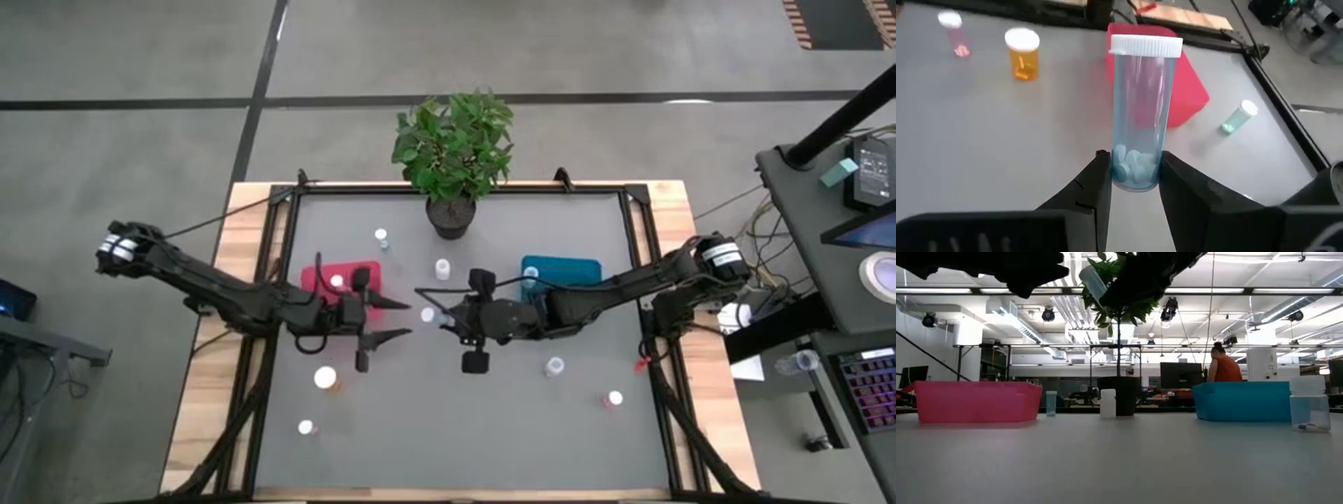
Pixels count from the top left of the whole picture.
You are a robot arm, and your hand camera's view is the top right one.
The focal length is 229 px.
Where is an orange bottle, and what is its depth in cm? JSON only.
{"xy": [1022, 54], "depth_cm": 31.8}
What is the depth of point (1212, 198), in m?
0.063
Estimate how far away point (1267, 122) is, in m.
0.433
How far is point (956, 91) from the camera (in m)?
0.316
